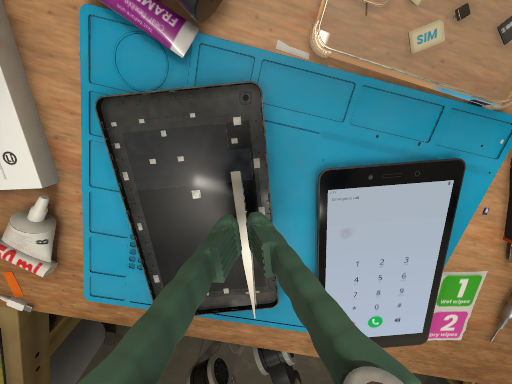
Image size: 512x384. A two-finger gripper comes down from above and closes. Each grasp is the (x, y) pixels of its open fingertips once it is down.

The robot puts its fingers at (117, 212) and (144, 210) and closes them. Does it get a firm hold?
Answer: Yes

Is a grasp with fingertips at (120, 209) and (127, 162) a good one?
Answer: No

